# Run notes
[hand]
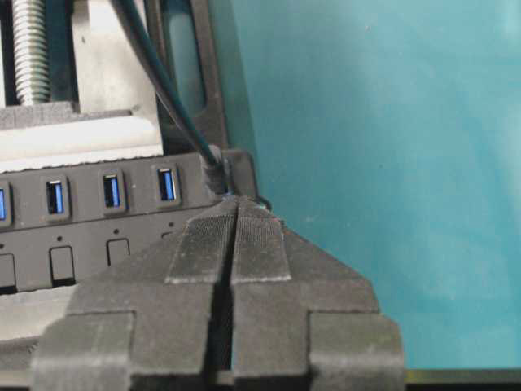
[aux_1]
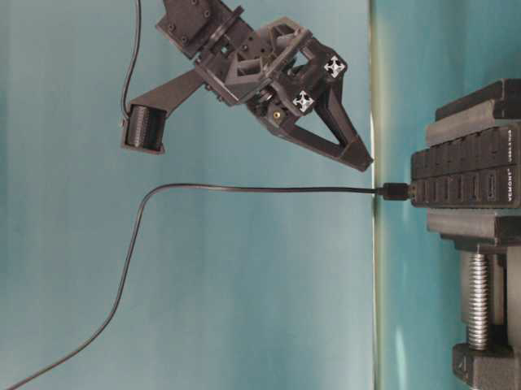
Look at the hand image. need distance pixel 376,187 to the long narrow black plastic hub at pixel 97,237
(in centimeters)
Roughly 14.4 cm.
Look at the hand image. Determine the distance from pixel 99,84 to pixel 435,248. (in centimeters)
Roughly 18.2 cm.
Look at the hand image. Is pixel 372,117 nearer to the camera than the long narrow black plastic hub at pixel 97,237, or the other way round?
The long narrow black plastic hub at pixel 97,237.
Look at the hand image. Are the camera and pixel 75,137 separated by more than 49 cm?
No.
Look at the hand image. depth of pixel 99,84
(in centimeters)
Roughly 23.8 cm.
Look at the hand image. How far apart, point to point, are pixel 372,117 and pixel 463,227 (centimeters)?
Roughly 7.5 cm.
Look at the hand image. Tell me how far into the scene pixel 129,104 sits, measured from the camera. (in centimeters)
Roughly 23.7 cm.
